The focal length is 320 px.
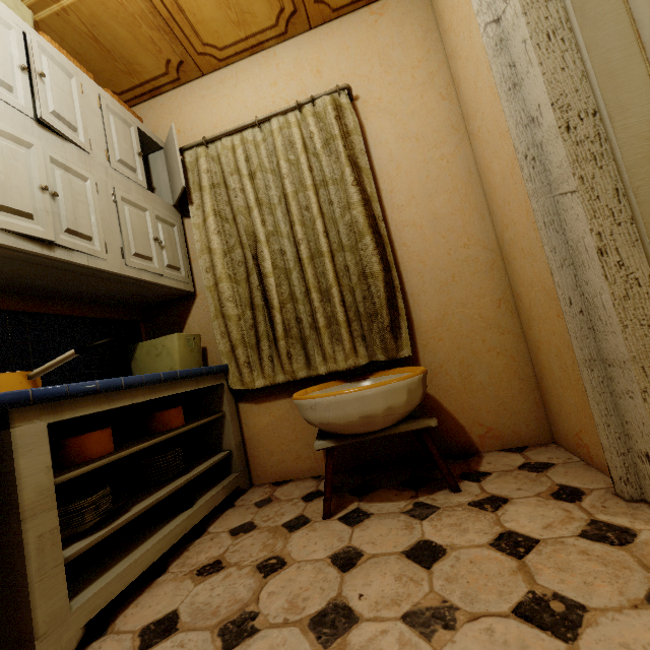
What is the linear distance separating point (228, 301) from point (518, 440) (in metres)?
1.93

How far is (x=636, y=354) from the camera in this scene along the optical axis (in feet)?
3.37

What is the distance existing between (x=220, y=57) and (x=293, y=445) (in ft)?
8.92

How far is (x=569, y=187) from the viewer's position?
1125 millimetres

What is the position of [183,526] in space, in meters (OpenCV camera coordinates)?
(-0.64, 0.91, 1.47)

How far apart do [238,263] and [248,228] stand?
255 millimetres

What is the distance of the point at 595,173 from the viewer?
3.54ft

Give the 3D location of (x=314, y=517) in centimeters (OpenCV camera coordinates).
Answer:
(-5, 90, 152)

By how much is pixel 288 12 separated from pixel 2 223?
2.10 metres

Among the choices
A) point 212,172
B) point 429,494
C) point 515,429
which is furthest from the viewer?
point 212,172

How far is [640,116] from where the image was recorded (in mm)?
1031

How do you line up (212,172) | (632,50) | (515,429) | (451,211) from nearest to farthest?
1. (632,50)
2. (515,429)
3. (451,211)
4. (212,172)

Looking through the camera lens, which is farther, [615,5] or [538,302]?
[538,302]

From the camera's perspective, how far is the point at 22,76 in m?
1.39

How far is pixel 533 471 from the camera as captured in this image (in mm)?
1501

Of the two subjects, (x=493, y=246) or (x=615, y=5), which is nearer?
(x=615, y=5)

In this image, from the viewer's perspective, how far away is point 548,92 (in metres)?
1.12

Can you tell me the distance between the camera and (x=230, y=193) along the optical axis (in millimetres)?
2240

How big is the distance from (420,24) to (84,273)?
2.48 meters

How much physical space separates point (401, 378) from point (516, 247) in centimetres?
96

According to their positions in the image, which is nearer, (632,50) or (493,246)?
(632,50)

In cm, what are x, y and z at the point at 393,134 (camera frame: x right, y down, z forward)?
(44, -121, 207)

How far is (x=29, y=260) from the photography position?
1315mm
